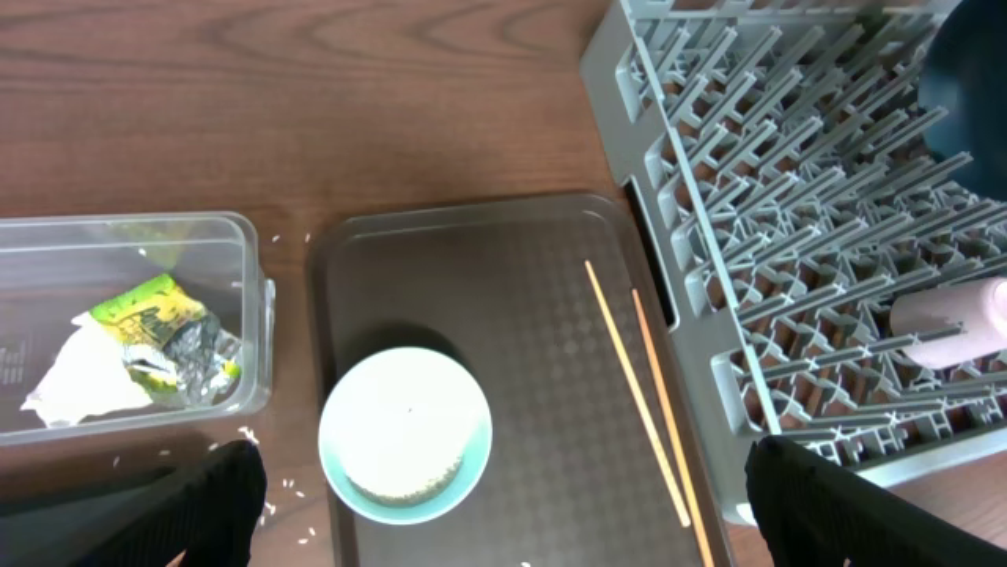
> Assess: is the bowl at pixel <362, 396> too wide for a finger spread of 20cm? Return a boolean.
False
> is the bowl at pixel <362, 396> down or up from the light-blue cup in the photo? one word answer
up
